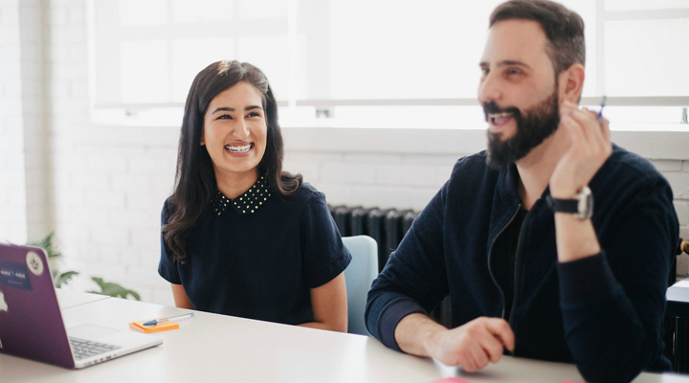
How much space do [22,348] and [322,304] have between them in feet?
2.50

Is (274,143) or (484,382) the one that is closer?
(484,382)

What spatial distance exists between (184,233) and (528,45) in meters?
1.05

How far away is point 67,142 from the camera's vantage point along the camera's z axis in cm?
345

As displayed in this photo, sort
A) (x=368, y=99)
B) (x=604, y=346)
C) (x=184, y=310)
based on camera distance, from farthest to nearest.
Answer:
(x=368, y=99)
(x=184, y=310)
(x=604, y=346)

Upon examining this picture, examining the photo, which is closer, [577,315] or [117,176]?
[577,315]

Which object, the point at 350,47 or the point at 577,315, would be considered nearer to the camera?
the point at 577,315

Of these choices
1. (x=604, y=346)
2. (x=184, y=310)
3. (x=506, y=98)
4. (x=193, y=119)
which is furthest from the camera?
(x=193, y=119)

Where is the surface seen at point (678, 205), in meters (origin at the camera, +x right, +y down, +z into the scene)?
(1.08, 0.04, 2.10)

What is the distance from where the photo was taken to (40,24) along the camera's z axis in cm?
341

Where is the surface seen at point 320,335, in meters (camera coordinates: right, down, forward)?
(-0.05, 0.29, 1.33)

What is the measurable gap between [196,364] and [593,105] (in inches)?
64.7

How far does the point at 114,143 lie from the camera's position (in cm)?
328

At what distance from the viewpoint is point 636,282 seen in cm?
109

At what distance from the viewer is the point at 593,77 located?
2193mm

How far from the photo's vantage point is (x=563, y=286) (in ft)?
3.49

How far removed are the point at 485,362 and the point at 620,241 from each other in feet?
1.04

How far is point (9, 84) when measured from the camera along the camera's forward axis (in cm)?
340

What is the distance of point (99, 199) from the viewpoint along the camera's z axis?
3.39 metres

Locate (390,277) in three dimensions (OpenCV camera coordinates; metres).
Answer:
(0.10, 0.19, 1.47)

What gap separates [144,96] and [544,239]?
245 centimetres

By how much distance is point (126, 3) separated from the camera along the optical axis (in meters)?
3.23

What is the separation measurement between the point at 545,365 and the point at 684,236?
1.18 m
